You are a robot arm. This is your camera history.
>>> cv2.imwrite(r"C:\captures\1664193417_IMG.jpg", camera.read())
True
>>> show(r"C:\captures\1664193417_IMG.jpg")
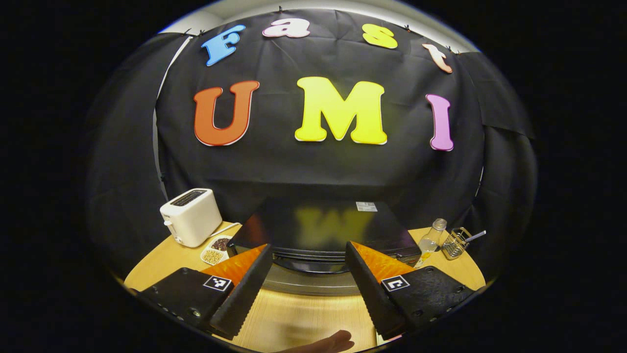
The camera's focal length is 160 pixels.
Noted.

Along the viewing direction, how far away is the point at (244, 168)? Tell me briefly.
Roughly 54.8 centimetres from the viewpoint.
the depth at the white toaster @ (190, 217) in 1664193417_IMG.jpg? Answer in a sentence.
That's 35.3 centimetres.
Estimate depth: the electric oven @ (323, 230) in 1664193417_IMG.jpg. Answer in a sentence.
That's 25.9 centimetres.
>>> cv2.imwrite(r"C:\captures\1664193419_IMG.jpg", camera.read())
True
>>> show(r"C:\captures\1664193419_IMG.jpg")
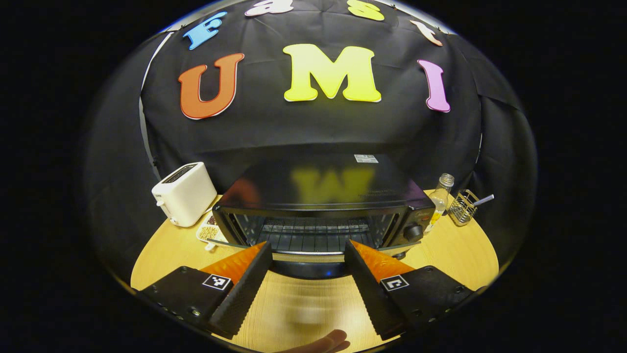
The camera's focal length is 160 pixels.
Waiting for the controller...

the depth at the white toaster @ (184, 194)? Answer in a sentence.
I'd say 34.0 centimetres.
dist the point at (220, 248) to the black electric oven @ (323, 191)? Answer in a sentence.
I'd say 31.7 centimetres.
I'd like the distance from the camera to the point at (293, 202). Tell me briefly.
Somewhere near 19.0 centimetres.
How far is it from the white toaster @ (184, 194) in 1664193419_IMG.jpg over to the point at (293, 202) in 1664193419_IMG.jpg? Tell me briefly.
37.6 centimetres or so.
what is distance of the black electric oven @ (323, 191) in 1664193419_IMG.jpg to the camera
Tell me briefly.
Somewhere near 21.1 centimetres.
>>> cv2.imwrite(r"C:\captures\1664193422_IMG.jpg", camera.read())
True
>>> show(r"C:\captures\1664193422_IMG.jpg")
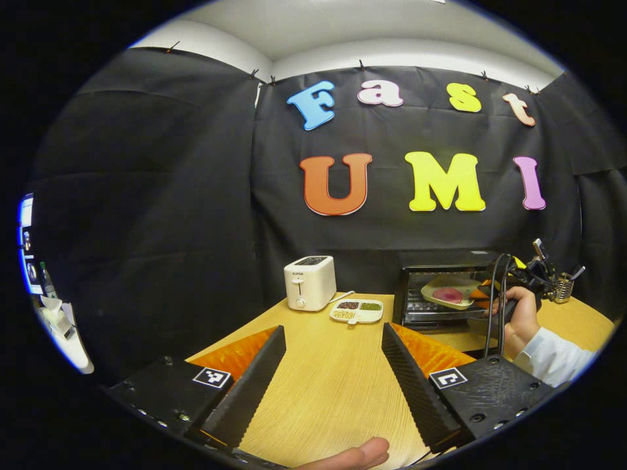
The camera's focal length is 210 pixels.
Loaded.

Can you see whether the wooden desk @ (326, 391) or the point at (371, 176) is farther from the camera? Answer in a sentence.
It's the point at (371, 176).
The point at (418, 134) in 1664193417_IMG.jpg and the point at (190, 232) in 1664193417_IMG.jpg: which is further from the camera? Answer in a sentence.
The point at (418, 134) in 1664193417_IMG.jpg is the farther one.
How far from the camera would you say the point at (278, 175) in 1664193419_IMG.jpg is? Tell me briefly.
26.4 centimetres or so.
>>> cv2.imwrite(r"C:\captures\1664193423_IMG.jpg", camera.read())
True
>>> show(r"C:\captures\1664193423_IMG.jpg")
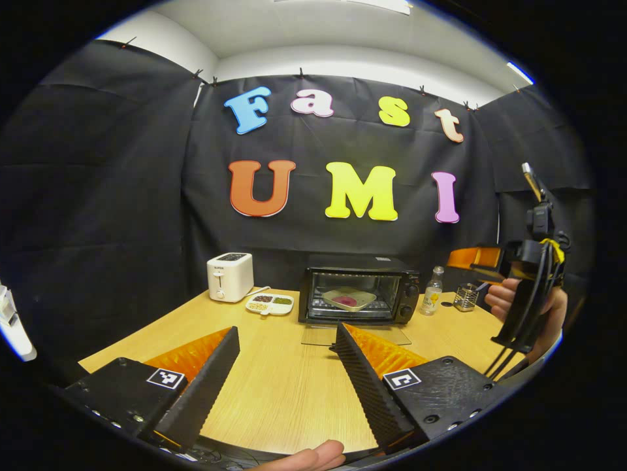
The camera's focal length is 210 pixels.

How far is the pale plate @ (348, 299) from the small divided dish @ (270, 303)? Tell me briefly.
Best guess: 25.2 centimetres.
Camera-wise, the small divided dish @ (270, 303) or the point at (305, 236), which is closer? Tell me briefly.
The small divided dish @ (270, 303), by the look of it.
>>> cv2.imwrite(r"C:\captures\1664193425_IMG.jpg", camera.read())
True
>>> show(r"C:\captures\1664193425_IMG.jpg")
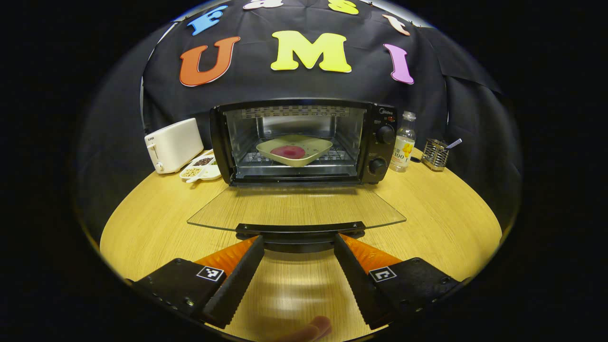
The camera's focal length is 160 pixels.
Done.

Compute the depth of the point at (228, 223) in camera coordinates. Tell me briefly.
Around 21.5 centimetres.
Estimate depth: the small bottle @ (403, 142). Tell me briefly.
Estimated at 30.9 centimetres.
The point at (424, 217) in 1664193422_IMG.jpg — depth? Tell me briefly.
Around 72.8 centimetres.
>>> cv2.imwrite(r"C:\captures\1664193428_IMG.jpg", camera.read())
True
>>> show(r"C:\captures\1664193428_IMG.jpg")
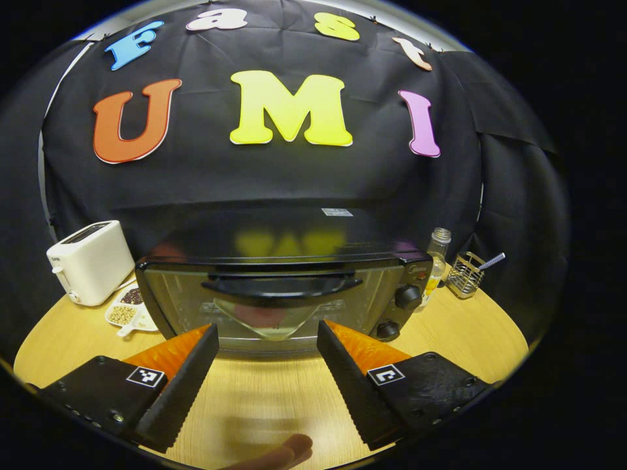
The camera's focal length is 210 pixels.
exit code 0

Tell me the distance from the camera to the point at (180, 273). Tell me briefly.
Maybe 15.8 centimetres.
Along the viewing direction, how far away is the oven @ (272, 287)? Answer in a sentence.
That's 16.7 centimetres.
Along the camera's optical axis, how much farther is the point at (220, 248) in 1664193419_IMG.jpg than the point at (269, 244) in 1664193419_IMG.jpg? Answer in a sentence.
The point at (220, 248) in 1664193419_IMG.jpg sits 16.7 centimetres further back.
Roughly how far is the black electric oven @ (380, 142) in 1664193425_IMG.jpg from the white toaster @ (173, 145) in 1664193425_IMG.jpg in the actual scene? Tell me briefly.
Around 53.6 centimetres, point to point.
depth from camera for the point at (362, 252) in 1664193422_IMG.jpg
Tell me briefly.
Somewhere near 80.0 centimetres.
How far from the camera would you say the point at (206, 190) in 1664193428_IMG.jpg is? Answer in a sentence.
It's 46.5 centimetres away.
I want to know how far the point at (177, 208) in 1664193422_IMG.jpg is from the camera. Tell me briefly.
Maybe 60.6 centimetres.
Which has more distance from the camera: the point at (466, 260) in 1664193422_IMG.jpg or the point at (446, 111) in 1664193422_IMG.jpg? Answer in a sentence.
The more distant is the point at (446, 111) in 1664193422_IMG.jpg.
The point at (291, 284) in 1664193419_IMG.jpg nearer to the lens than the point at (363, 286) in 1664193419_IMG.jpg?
no
